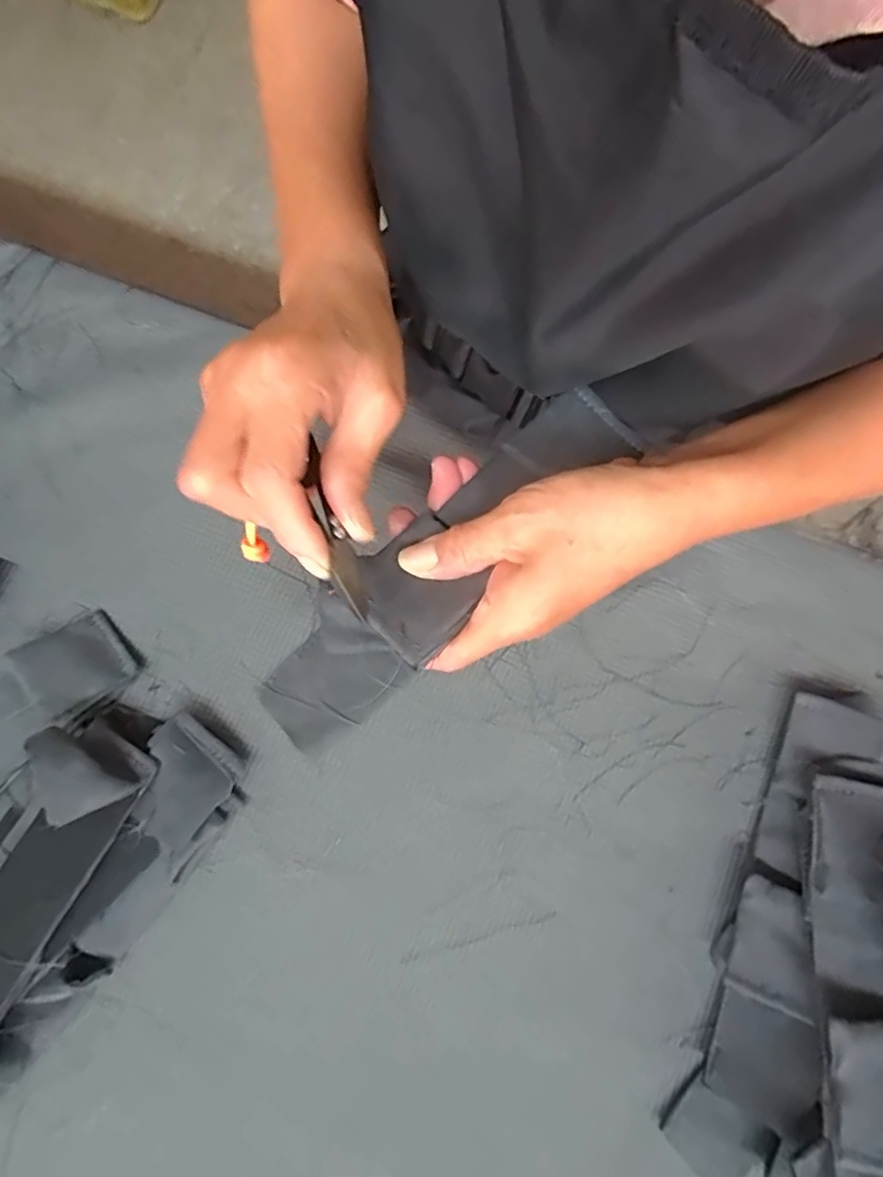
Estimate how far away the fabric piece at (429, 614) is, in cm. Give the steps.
Edges: (276, 722), (602, 400)
Real span ≈ 19.3 cm
Span in pixels = sqrt((602 - 276)^2 + (722 - 400)^2) = 458 px
Focal length ≈ 630 px
Distance from the camera = focal length * real span / span in pixels = 630 * 19.3 / 458 = 26.5 cm
